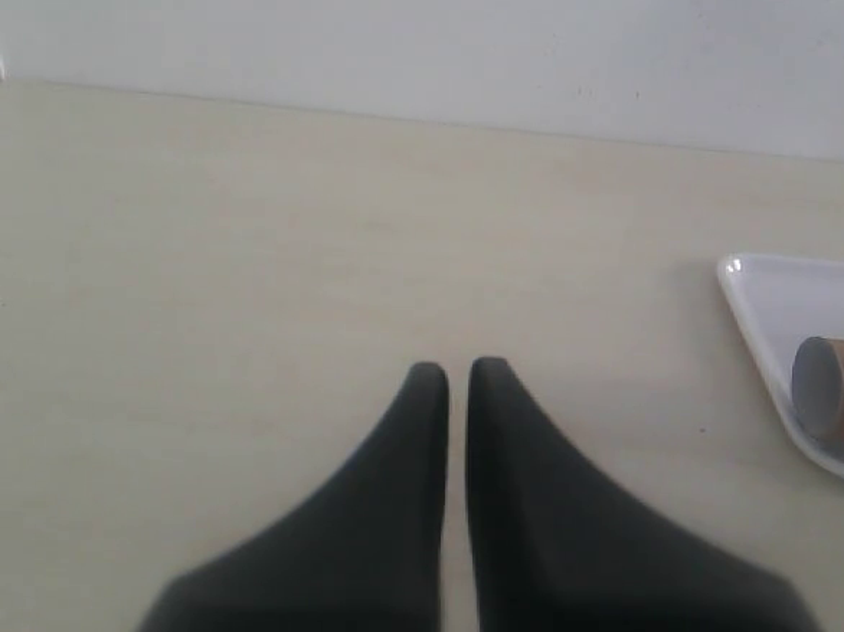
How far is the tray @ (764,314) from the end effector fingertips in cm?
Answer: Approximately 39 centimetres.
